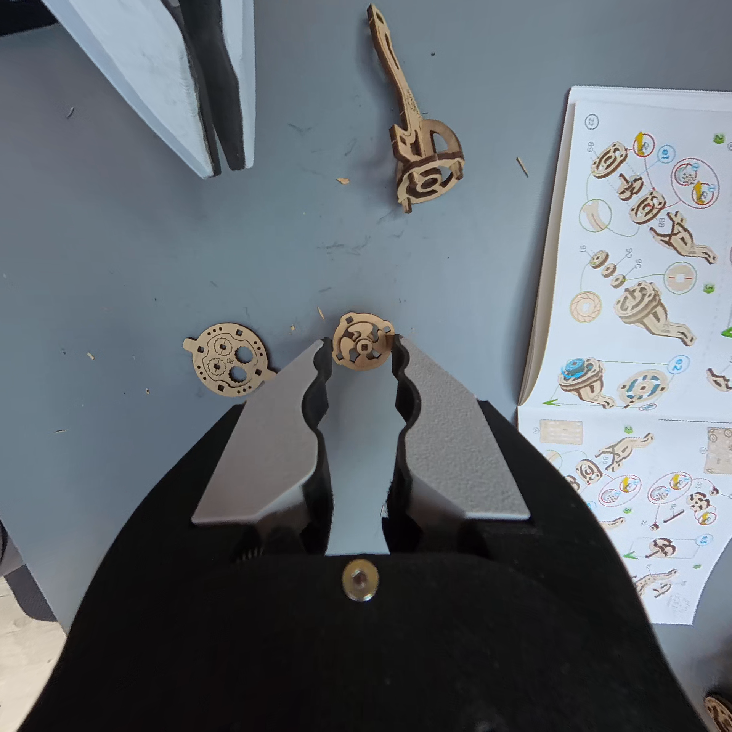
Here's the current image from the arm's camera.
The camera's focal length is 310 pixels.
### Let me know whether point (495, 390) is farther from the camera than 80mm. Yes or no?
Yes

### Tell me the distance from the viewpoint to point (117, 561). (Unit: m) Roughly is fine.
Looks like 0.06m.

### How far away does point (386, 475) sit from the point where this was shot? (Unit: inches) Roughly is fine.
It's 7in away.

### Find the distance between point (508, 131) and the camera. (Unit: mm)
Estimated at 144mm.

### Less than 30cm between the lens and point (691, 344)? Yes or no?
Yes

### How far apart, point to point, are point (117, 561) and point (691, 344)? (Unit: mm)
Approximately 228mm.

